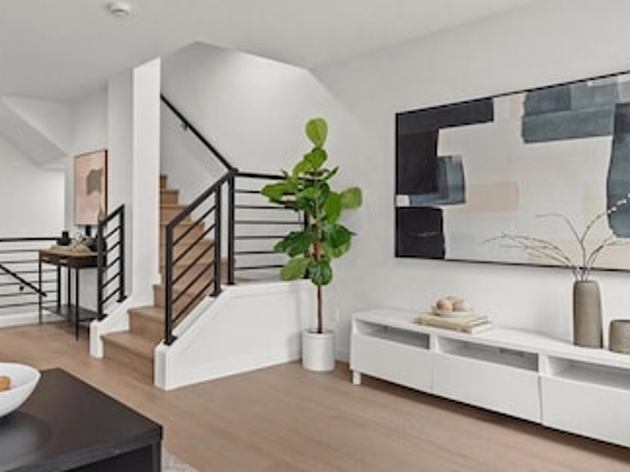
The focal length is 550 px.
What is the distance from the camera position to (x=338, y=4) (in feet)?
11.1

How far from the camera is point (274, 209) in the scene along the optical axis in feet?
17.1

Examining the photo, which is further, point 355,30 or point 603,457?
point 355,30

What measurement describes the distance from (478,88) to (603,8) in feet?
2.51

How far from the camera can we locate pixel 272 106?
5.18 m

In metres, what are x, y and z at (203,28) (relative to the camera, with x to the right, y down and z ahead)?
(-0.77, -1.43, 3.64)

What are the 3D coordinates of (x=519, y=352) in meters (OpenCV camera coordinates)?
(1.14, 0.66, 3.42)

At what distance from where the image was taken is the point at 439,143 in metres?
3.94

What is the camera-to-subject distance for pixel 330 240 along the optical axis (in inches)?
167

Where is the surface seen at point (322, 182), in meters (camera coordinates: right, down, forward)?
(0.03, -0.40, 4.16)

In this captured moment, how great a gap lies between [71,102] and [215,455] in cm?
500

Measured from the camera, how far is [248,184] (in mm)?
5441

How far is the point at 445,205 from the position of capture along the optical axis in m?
3.93

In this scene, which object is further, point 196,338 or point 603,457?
point 196,338

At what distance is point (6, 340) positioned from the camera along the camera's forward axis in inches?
189

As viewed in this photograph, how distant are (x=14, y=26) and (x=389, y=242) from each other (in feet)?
10.3

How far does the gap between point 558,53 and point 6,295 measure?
18.4ft

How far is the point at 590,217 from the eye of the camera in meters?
3.32

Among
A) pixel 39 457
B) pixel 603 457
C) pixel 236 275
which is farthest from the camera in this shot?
pixel 236 275

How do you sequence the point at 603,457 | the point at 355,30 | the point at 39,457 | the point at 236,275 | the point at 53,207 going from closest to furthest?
1. the point at 39,457
2. the point at 603,457
3. the point at 355,30
4. the point at 236,275
5. the point at 53,207

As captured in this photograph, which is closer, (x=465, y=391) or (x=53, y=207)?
(x=465, y=391)

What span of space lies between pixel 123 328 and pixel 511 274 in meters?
3.06

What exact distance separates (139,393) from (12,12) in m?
2.63
